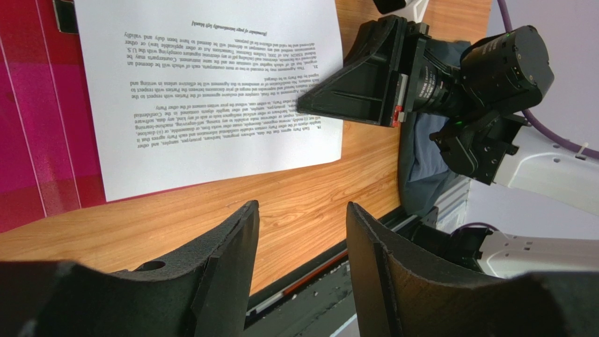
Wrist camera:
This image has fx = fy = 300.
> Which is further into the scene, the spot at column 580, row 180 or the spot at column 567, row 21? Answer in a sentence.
Seen from the camera, of the spot at column 580, row 180 and the spot at column 567, row 21 the further one is the spot at column 567, row 21.
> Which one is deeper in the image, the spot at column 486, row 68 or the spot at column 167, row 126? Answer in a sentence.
Of the spot at column 167, row 126 and the spot at column 486, row 68, the one sitting further away is the spot at column 486, row 68.
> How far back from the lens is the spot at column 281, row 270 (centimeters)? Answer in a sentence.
By my estimate, the spot at column 281, row 270 is 36 cm from the camera.
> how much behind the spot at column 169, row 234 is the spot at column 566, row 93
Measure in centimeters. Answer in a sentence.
Subtracting the depth of the spot at column 169, row 234 from that of the spot at column 566, row 93 gives 35 cm.
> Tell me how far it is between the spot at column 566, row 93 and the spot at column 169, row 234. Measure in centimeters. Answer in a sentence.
The segment joining the spot at column 566, row 93 and the spot at column 169, row 234 has a length of 77 cm.
